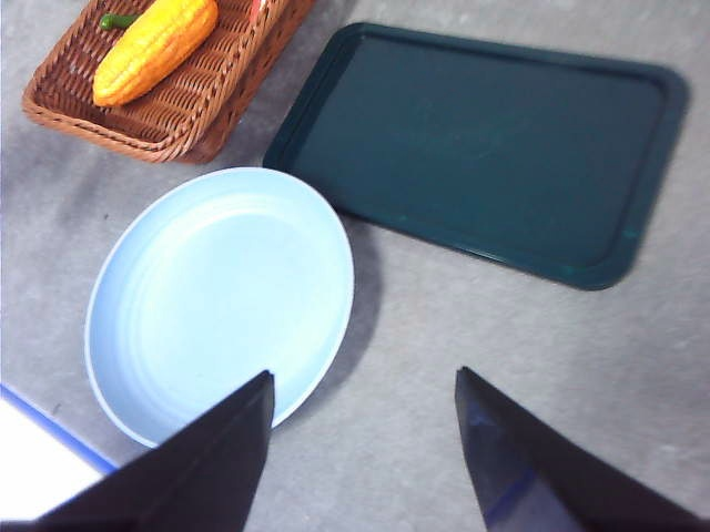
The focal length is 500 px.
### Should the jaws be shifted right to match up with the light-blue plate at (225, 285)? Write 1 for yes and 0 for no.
0

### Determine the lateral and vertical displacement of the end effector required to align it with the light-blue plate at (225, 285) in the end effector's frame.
left 10.1 cm, then down 7.4 cm

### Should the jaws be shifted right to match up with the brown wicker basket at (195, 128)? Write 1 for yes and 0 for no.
0

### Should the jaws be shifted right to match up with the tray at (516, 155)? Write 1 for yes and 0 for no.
1

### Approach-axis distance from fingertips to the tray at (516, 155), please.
23.3 cm

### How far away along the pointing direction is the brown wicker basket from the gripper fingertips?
26.4 cm

